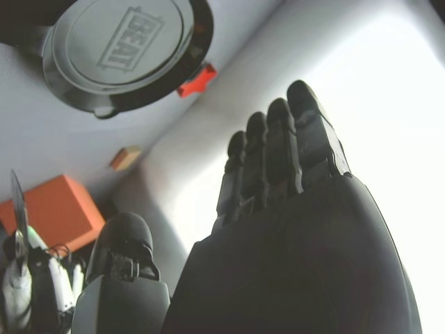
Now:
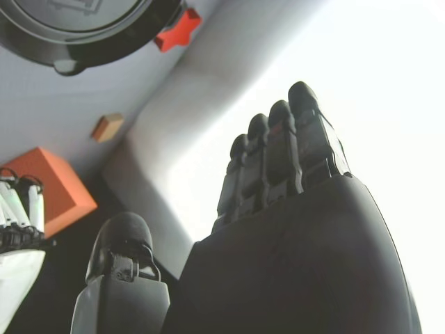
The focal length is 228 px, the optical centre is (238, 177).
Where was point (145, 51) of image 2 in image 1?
[168, 98]
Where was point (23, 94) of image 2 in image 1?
[62, 132]
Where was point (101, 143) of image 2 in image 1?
[118, 171]
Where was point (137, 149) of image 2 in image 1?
[148, 177]
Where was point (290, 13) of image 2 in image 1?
[291, 69]
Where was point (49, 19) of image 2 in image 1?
[96, 76]
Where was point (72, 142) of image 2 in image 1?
[92, 170]
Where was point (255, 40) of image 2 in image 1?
[261, 89]
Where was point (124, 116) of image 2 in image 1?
[141, 148]
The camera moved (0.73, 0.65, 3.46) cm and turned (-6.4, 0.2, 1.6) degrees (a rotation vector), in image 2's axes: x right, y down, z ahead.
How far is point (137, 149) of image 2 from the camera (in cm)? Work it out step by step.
In image 1: (148, 177)
Lens distortion: small
Corrected for the turn = (148, 177) rotated by (6.4, -0.2, -1.6) degrees = (146, 154)
Parallax in x = 146 - 137 = 9 px, too small to triangulate
Estimated depth ≈ 49.6 cm
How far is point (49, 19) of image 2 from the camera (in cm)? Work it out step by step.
In image 1: (96, 76)
Lens distortion: too large to triangulate
Estimated depth ≈ 17.7 cm
